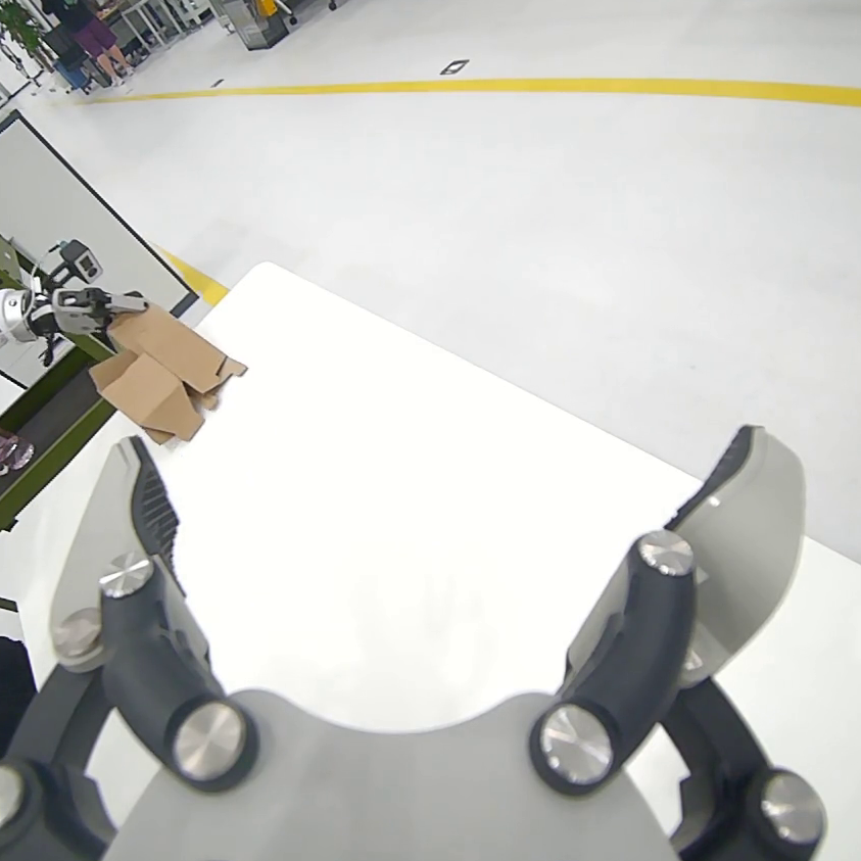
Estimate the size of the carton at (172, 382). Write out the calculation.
Physical size ≈ 17.9 cm
Endpoints: (108, 332), (208, 410)
Apparent size = sqrt((208 - 108)^2 + (410 - 332)^2) = 127 px
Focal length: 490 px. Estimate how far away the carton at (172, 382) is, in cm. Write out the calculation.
Distance from the camera = focal length * physical size / apparent size = 490 * 17.9 / 127 = 69.1 cm
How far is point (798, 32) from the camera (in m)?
1.574
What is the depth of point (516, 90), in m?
2.027
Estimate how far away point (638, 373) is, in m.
1.114
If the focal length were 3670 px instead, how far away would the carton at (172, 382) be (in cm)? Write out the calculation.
Distance from the camera = focal length * physical size / apparent size = 3670 * 17.9 / 127 = 517.3 cm
